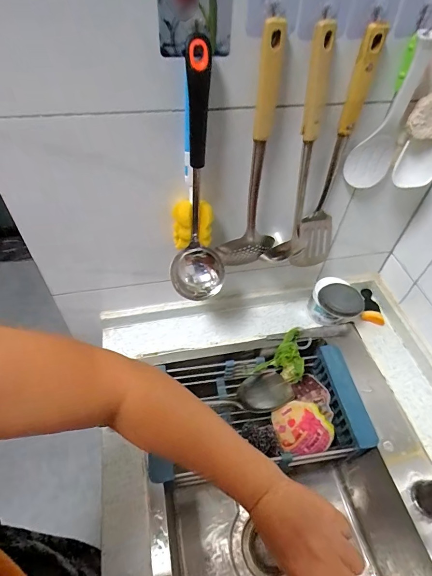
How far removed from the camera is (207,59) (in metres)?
0.362

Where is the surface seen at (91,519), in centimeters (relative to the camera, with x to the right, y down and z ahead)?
(-39.6, 73.8, 107.8)

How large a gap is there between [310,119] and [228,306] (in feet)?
1.307

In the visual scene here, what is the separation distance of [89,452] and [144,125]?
1180mm

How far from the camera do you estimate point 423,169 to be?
0.512m

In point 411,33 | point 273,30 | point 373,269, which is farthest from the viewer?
point 373,269

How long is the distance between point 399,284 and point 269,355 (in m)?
0.315

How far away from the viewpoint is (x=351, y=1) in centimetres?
36.3

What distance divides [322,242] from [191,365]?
341mm

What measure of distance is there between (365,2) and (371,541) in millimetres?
835

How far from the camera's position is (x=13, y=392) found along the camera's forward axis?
233mm

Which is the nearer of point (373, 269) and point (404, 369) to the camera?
point (404, 369)

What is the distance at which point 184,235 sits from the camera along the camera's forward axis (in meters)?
0.501

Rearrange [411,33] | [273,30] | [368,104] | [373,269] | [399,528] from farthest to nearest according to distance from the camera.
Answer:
[373,269] → [399,528] → [368,104] → [411,33] → [273,30]

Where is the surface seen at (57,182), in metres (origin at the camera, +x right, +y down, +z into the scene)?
(-0.229, -0.152, 0.490)

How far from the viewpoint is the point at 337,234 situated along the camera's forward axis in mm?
642

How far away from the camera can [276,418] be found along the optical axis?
2.090 feet

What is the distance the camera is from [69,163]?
0.449 m

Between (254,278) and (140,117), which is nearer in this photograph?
(140,117)

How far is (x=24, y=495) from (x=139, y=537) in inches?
34.75

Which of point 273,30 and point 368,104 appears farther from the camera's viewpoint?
point 368,104

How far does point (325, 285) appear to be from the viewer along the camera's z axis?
0.692 meters

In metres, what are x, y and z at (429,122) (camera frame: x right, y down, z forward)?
(0.285, -0.221, 0.452)
